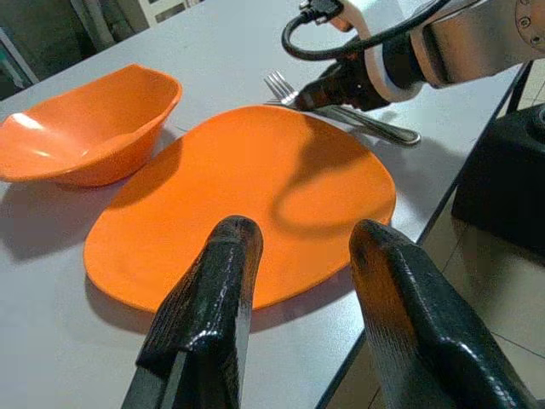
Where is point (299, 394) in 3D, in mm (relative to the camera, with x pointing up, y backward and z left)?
(-96, -173, -12)

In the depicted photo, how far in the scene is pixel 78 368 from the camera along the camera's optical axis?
8.11 inches

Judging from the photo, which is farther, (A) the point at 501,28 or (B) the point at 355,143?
(B) the point at 355,143

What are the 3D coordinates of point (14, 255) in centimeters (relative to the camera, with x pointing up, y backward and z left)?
(-4.3, -28.8, 21.9)

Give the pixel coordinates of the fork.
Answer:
(349, 111)

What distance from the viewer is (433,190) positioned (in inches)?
9.84

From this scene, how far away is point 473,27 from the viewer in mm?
198

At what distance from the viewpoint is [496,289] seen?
852mm

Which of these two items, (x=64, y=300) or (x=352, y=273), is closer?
(x=352, y=273)

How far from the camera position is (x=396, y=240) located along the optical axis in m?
0.079

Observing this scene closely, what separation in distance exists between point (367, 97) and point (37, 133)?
1.096 ft

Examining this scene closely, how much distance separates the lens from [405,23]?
0.201 m

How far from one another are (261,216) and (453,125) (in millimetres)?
183

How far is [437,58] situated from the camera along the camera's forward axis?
0.723 ft

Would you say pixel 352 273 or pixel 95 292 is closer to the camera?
pixel 352 273

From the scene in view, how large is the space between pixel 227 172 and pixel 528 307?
0.862 meters

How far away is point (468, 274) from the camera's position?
0.887 m

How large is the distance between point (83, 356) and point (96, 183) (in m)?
0.155
